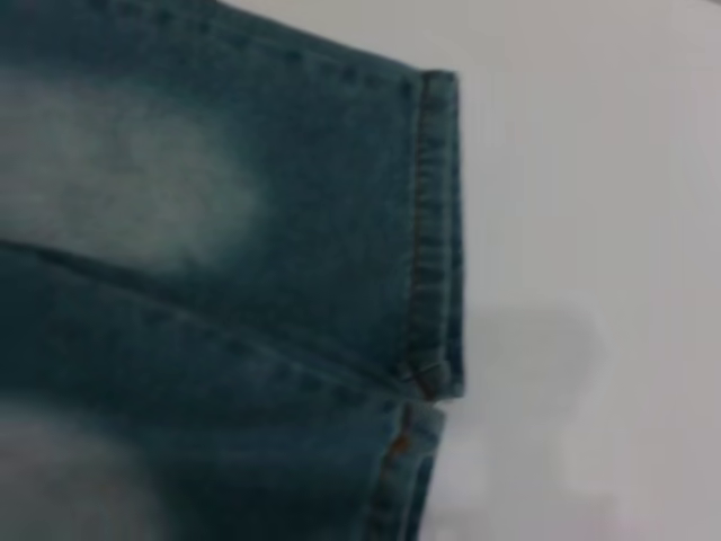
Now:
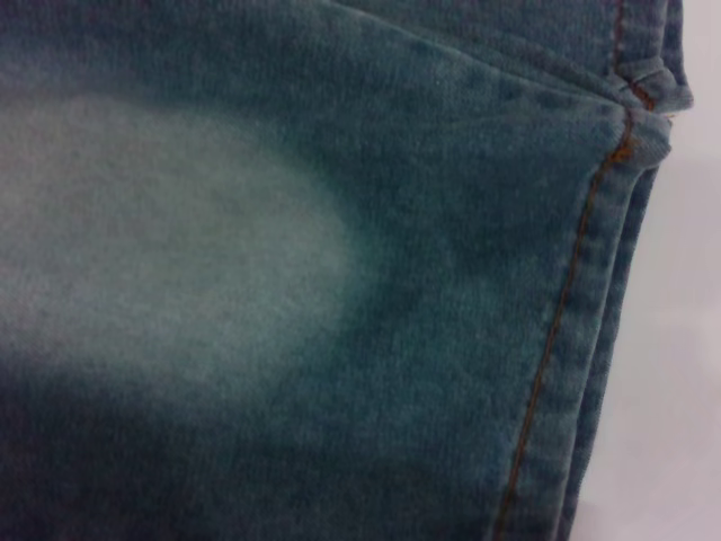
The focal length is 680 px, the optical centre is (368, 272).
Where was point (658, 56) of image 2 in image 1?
[441, 347]
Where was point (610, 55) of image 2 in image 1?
[401, 344]
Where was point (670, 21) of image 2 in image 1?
[453, 314]
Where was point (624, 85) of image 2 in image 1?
[410, 375]
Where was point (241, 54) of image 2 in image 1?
[71, 349]
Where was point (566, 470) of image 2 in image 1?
out of view
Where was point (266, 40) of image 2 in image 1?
[96, 337]
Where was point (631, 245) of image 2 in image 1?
[415, 518]
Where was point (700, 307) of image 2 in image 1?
out of view
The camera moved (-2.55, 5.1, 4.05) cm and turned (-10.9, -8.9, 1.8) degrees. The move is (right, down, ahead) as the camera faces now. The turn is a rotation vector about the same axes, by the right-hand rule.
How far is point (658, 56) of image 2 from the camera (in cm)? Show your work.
Same point in image 1: (441, 347)
Lens distortion: small
Without the rotation = (441, 347) rotated by (10.9, 8.9, -1.8) degrees = (551, 213)
Parallax in y = 213 - 56 = 157 px
Pixels from centre = 213 - 272 = -59 px
Depth = (focal length * move down - pixels from centre * move ahead) / parallax = (680 * 5.1 - (-59) * 4.05) / 157 = (3468 - (-238.95)) / 157 = 3706.95 / 157 = 23.6 cm
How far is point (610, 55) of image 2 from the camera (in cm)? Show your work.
Same point in image 1: (401, 344)
Lens distortion: small
Without the rotation = (401, 344) rotated by (10.9, 8.9, -1.8) degrees = (509, 211)
Parallax in y = 211 - 55 = 156 px
Pixels from centre = 211 - 272 = -61 px
Depth = (focal length * move down - pixels from centre * move ahead) / parallax = (680 * 5.1 - (-61) * 4.05) / 156 = (3468 - (-247.05)) / 156 = 3715.05 / 156 = 23.8 cm
